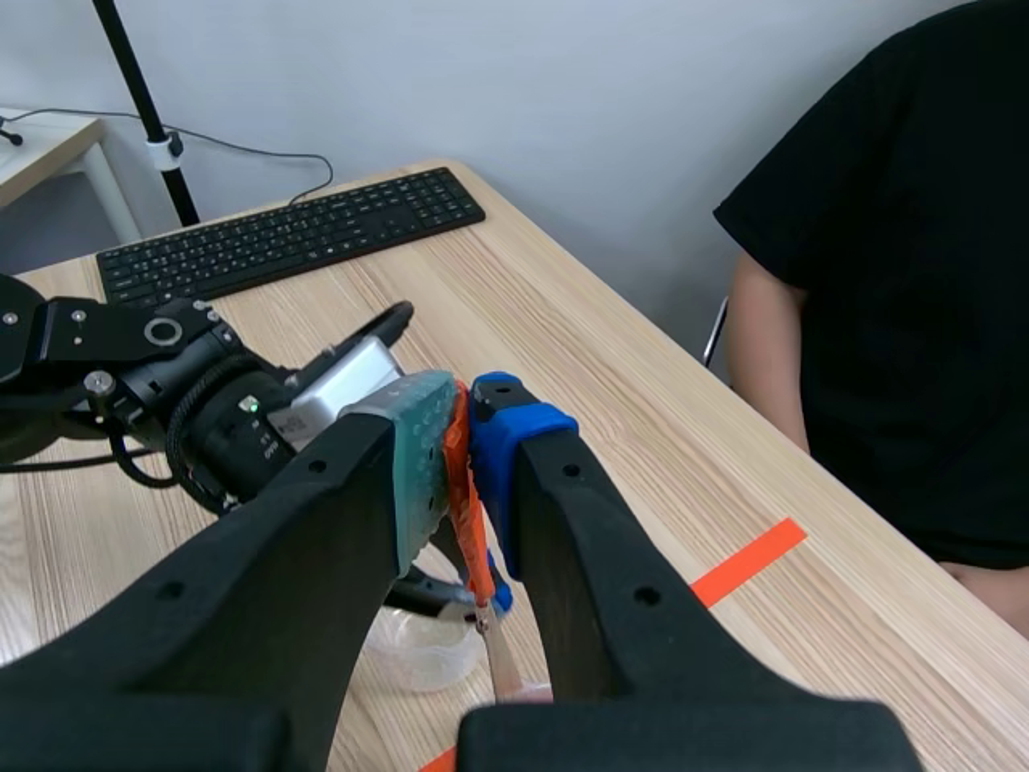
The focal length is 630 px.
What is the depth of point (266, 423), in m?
0.288
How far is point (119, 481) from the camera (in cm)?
50.4
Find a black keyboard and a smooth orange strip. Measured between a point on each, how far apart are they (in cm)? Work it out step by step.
Black keyboard: at (222, 258), depth ≈ 68.7 cm
Smooth orange strip: at (788, 534), depth ≈ 49.0 cm
Gap across the image ≈ 59.6 cm
Depth gap = 68.7 − 49.0 = 19.7 cm
Total distance = √(gap across the image² + depth gap²) = √(59.6² + 19.7²) = 62.8 cm
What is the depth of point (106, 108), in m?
0.913
